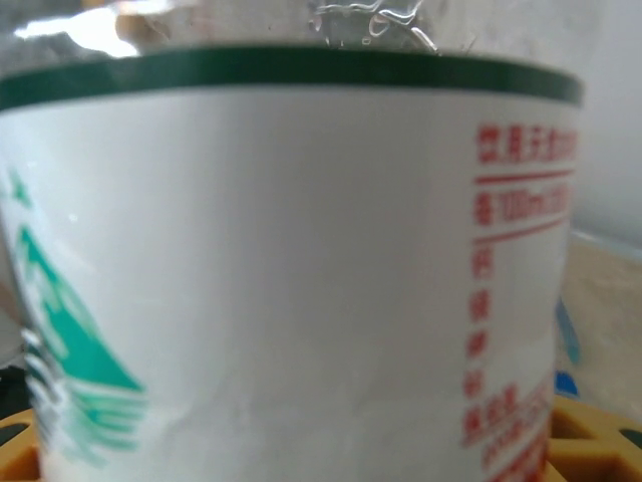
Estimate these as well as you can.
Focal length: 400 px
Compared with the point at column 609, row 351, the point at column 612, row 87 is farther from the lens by 10.0 cm.
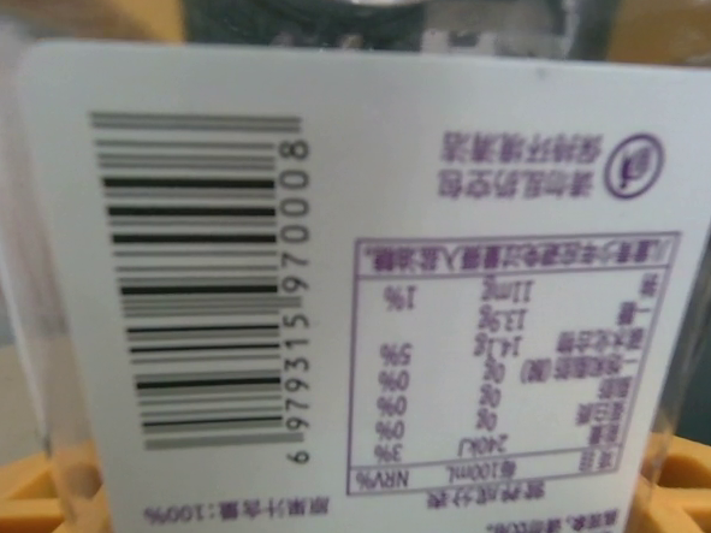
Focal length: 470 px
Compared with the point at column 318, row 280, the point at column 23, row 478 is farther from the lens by 2.7 cm.
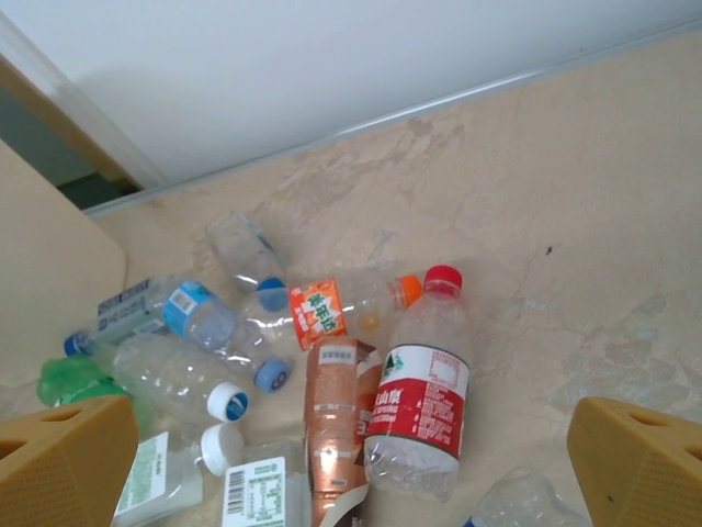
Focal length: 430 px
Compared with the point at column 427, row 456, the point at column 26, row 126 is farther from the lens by 215.8 cm.
